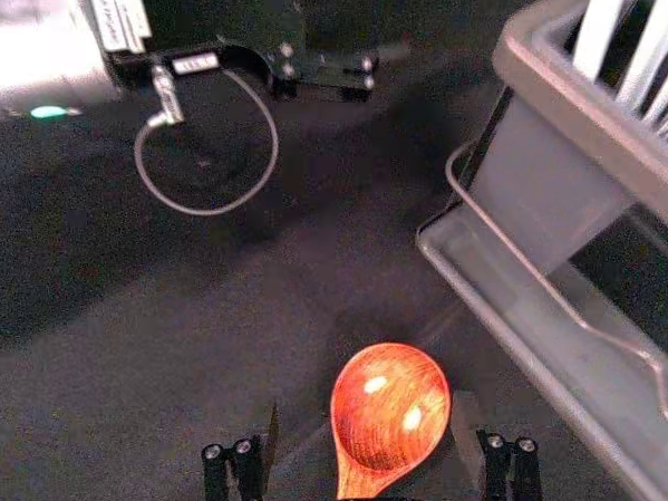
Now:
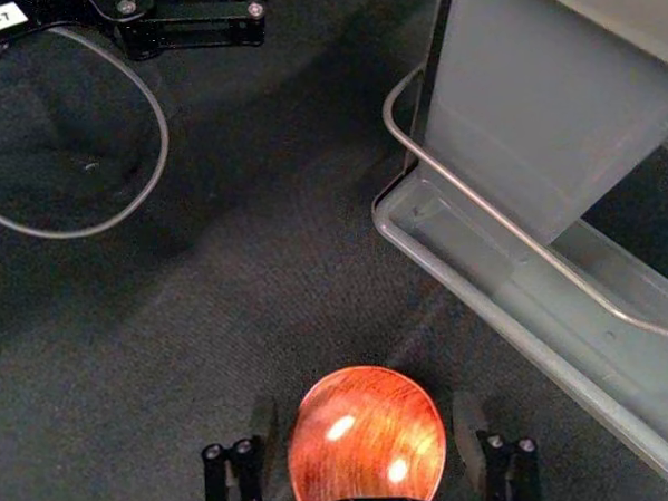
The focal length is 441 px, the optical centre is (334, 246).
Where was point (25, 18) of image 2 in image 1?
[217, 65]
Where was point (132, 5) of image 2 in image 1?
[292, 69]
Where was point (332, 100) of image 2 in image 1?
[396, 146]
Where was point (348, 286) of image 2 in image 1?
[389, 287]
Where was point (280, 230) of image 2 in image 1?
[343, 237]
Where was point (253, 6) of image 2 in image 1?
[368, 80]
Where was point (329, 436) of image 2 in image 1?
[365, 389]
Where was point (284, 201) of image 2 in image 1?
[350, 216]
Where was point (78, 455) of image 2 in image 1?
[169, 377]
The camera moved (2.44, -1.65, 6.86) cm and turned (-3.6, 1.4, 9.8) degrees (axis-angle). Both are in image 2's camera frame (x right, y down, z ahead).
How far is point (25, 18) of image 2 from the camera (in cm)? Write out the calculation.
In image 1: (217, 65)
Lens distortion: small
Without the rotation = (217, 65) rotated by (3.6, -1.4, -9.8) degrees = (169, 55)
Shift in x = 169 - 25 = 144 px
Pixels from centre = 169 - 334 = -165 px
Depth = (focal length × move right - pixels from centre × move ahead) / shift = (441 × 2.44 - (-165) × 6.86) / 144 = (1076.04 - (-1131.9)) / 144 = 2207.94 / 144 = 15.3 cm
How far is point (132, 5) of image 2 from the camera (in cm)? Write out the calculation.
In image 1: (292, 69)
Lens distortion: small
Without the rotation = (292, 69) rotated by (3.6, -1.4, -9.8) degrees = (247, 46)
Shift in x = 247 - 132 = 115 px
Pixels from centre = 247 - 334 = -87 px
Depth = (focal length × move right - pixels from centre × move ahead) / shift = (441 × 2.44 - (-87) × 6.86) / 115 = (1076.04 - (-596.82)) / 115 = 1672.86 / 115 = 14.5 cm
